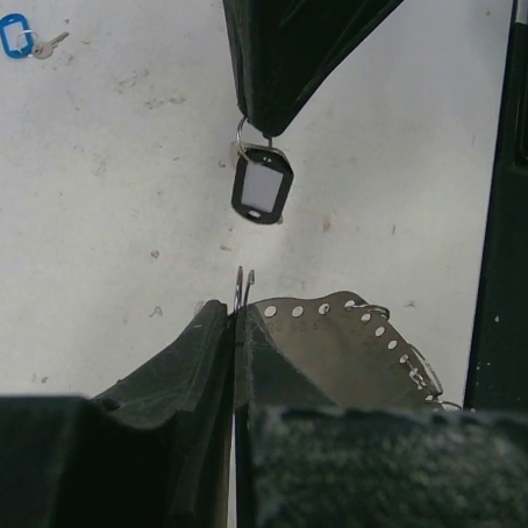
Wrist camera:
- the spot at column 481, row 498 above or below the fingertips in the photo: below
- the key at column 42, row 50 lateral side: left
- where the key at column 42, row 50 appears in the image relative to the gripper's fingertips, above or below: above
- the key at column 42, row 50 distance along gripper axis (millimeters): 277
